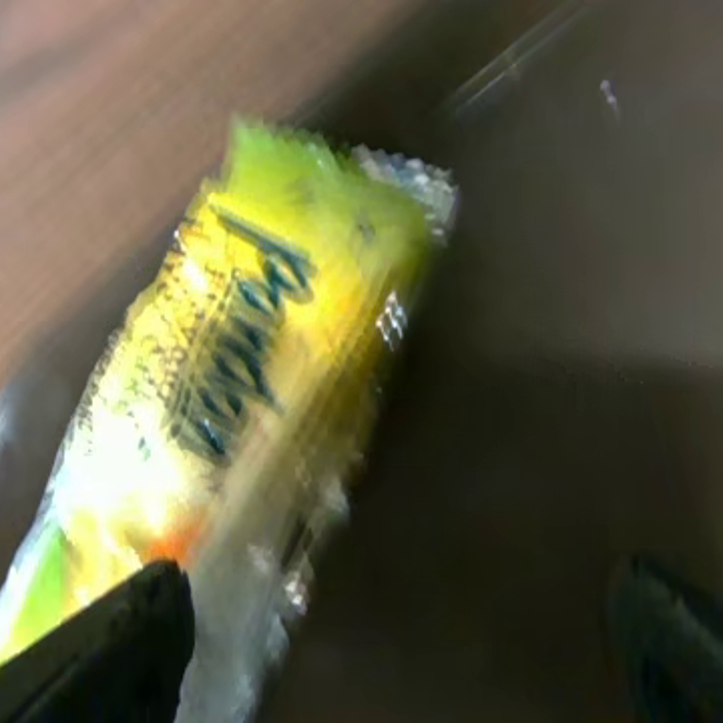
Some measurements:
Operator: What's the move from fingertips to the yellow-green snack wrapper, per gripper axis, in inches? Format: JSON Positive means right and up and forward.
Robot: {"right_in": -1.1, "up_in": 0.7, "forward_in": 0.9}
